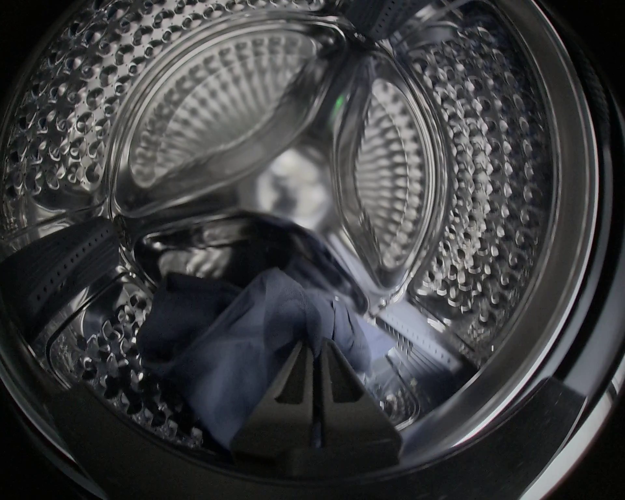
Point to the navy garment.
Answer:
(246,326)

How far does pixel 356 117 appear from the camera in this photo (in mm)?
165

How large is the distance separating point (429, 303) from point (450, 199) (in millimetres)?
173

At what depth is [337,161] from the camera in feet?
0.549

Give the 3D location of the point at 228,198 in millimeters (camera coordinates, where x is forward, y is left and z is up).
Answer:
(169, 92, 56)

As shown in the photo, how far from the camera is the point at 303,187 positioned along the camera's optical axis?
0.172 metres

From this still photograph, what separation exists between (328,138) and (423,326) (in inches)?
10.39

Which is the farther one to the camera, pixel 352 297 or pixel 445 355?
pixel 352 297

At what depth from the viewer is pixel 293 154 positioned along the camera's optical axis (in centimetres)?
15.7

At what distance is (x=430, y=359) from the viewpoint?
0.485 feet

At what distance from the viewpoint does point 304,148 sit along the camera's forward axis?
157mm

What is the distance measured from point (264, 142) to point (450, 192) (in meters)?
0.281

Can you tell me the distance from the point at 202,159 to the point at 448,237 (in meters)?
0.359

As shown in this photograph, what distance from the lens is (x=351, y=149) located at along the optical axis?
0.172 meters

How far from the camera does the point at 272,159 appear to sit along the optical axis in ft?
0.508

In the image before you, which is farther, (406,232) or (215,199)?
(406,232)

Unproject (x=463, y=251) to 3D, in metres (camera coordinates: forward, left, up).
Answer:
(0.199, -0.226, -0.002)

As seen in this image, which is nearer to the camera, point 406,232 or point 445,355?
point 445,355
